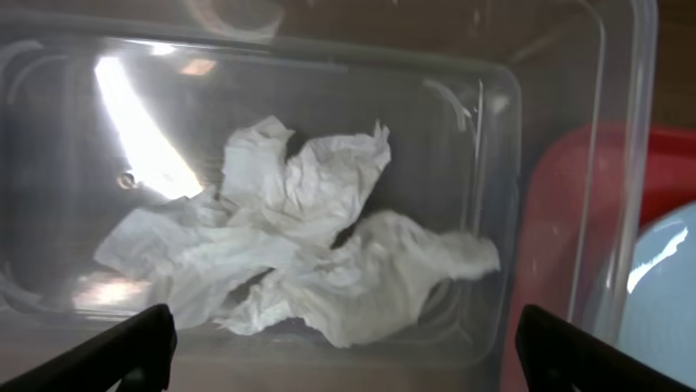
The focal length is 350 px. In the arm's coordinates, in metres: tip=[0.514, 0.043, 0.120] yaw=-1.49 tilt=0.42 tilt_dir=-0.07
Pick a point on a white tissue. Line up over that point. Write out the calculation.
White tissue: pixel (353, 289)
Going straight down, the gripper lands at: (334, 255)
Gap right in the picture ~ 0.011 m
Gap up in the picture ~ -0.019 m
Picture right, in the arm's axes = (cos(yaw), sin(yaw)) = (cos(-1.49), sin(-1.49)) = (0.081, -0.997)
Picture up, in the arm's axes = (-sin(yaw), cos(yaw)) = (0.997, 0.081)
Move = gap right * picture right + gap up * picture up = 0.011 * (0.081, -0.997) + (-0.019) * (0.997, 0.081) = (-0.018, -0.013) m
Goal = tip + move = (0.514, 0.043) + (-0.018, -0.013) = (0.496, 0.030) m
Distance to move = sqrt((-0.018)**2 + (-0.013)**2) = 0.022 m
Lined up before the move (within 0.02 m)? 0.022 >= 0.02, so no
